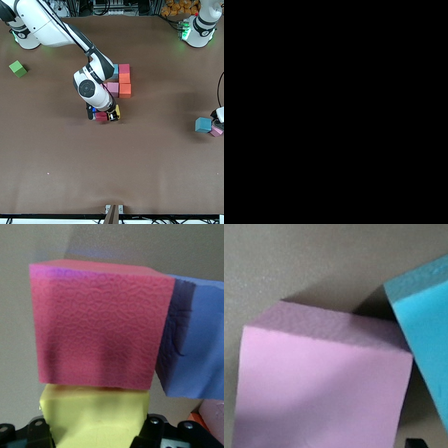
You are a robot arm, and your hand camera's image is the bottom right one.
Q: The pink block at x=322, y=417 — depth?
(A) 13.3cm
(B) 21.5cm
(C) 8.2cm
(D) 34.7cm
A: A
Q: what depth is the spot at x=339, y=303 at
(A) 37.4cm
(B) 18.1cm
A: B
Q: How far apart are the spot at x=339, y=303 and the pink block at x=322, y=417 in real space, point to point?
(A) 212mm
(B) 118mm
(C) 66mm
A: C
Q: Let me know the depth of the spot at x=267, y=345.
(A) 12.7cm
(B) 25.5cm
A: A
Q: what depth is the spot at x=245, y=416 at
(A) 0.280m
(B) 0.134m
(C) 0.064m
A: B
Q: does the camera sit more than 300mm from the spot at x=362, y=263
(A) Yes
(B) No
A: B
